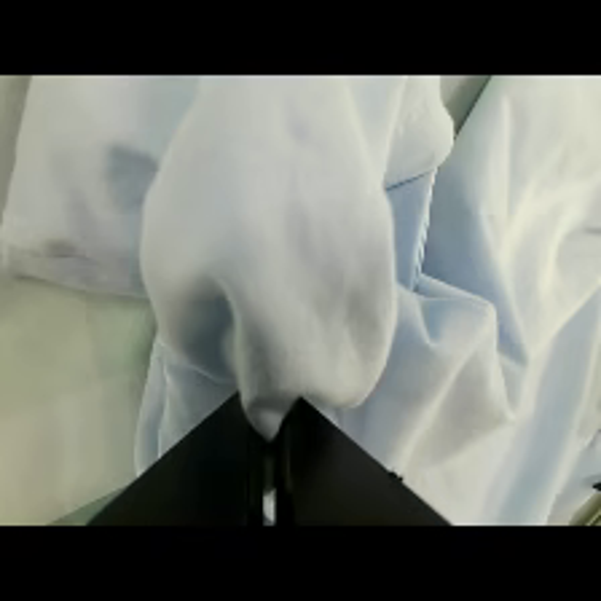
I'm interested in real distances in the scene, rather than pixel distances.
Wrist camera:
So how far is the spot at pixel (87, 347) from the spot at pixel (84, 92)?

6.8 centimetres

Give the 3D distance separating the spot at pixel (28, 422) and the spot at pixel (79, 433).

1.7 centimetres

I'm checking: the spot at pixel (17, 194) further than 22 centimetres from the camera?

no

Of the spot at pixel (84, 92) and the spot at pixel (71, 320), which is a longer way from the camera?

the spot at pixel (71, 320)

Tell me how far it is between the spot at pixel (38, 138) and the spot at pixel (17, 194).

1.4 centimetres

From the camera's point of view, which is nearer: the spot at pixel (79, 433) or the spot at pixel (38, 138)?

the spot at pixel (38, 138)

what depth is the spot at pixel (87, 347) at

17.9 centimetres

